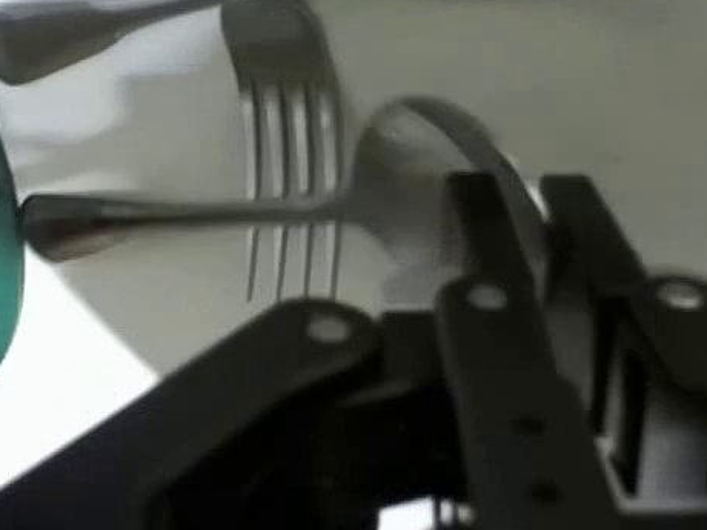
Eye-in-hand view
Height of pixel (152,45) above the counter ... 0.0 inches.
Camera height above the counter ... 6.4 inches.
